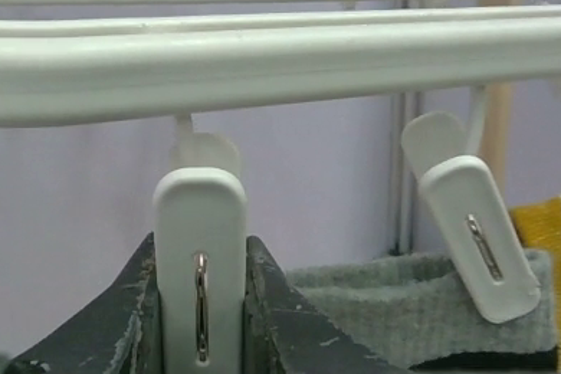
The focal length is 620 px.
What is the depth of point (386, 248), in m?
0.923
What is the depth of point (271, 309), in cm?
10.0
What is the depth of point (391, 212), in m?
0.909
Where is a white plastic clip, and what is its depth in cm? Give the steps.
Position in the image: (200, 193)
Opposite edges: (156, 266), (245, 266)
Span in pixels = 245 - 156 = 89 px
Actual span ≈ 1.6 cm
Depth = focal length * actual span / span in pixels = 620 * 1.6 / 89 = 11.1 cm
